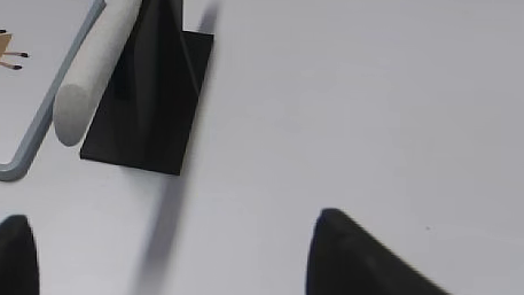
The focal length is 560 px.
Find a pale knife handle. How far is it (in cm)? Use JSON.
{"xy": [79, 94], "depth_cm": 27.0}
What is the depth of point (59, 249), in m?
0.377
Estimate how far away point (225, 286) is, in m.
0.363
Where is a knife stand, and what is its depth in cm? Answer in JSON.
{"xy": [146, 114], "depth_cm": 39.8}
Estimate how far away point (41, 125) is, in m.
0.437
